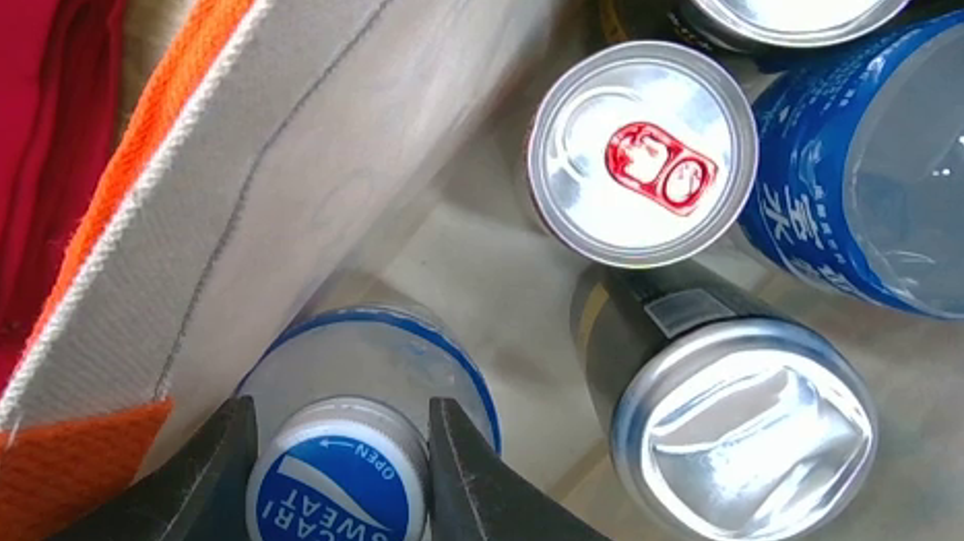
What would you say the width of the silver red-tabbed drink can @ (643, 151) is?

5.1 cm.

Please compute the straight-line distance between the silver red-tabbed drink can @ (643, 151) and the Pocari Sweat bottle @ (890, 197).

5.3 cm.

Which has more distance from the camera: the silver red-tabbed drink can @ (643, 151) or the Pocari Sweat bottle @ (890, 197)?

The silver red-tabbed drink can.

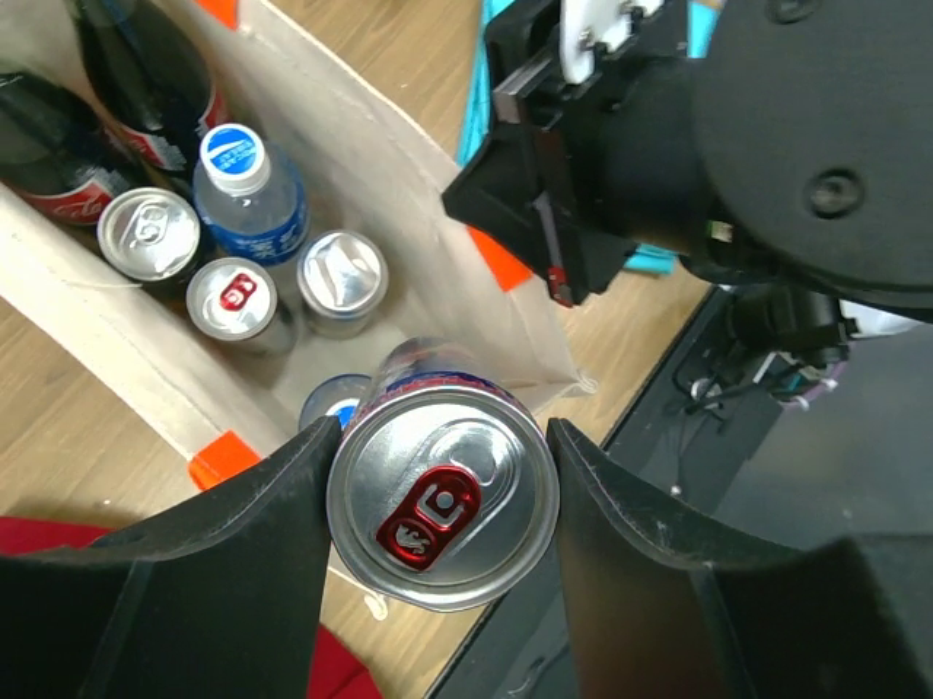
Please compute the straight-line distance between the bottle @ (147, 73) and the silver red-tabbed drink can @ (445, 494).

28.0 cm.

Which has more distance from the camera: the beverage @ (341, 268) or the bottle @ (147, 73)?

The beverage.

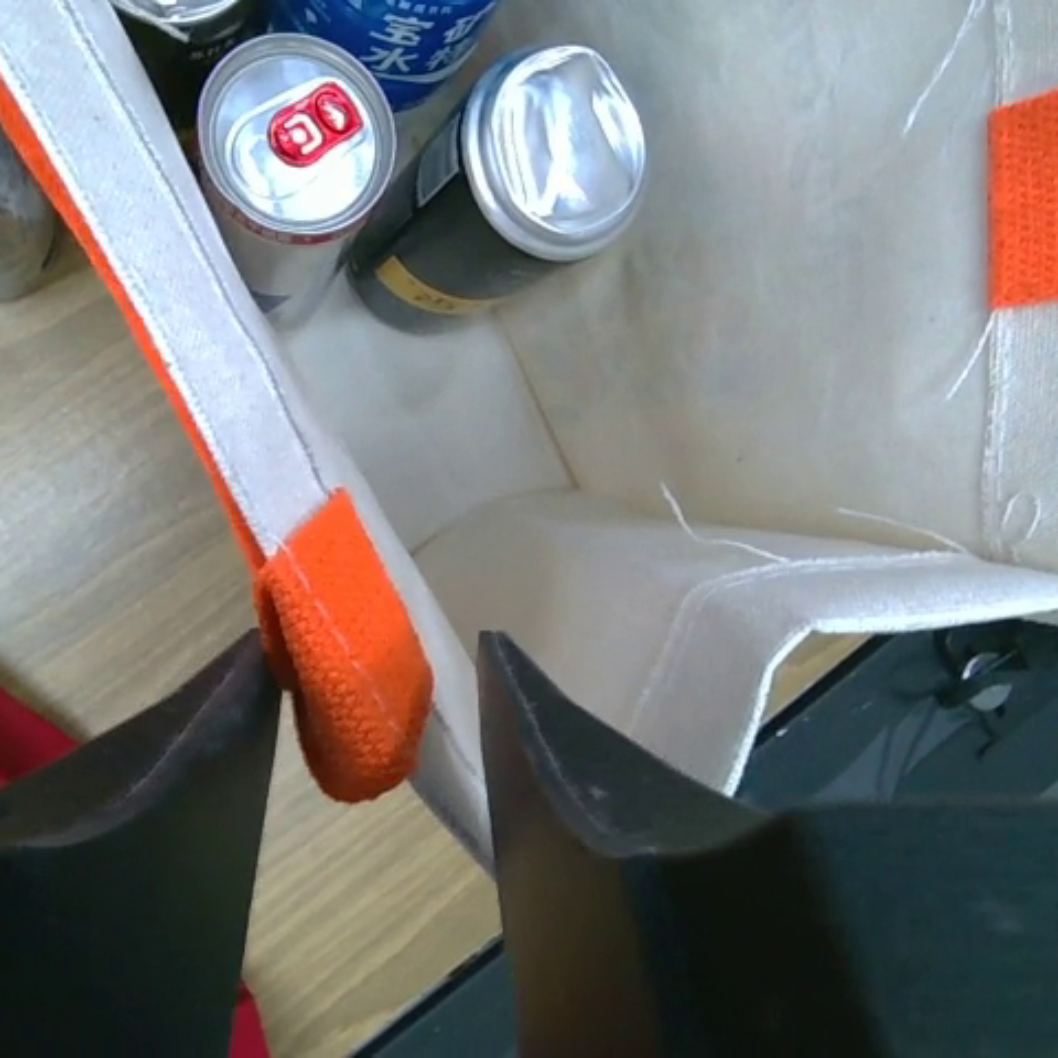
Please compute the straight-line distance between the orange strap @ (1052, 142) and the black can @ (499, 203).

11.7 cm.

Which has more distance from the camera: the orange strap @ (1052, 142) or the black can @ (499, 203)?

The black can.

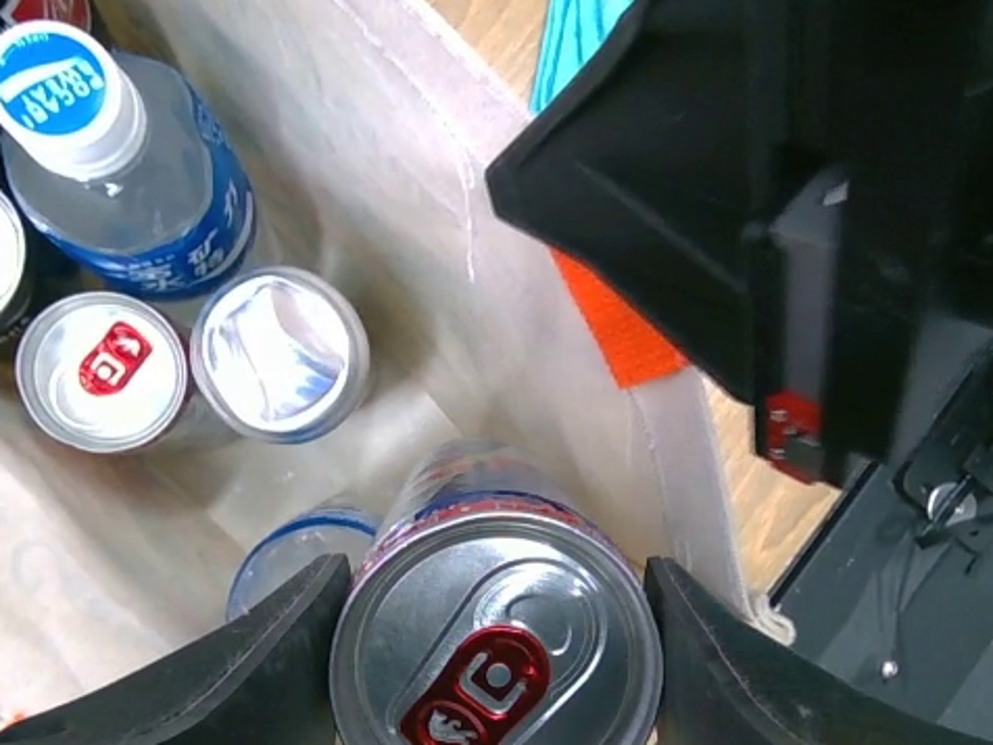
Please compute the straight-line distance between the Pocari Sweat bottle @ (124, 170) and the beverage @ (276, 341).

6.3 cm.

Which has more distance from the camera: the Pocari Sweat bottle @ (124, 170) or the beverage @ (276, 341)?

The beverage.

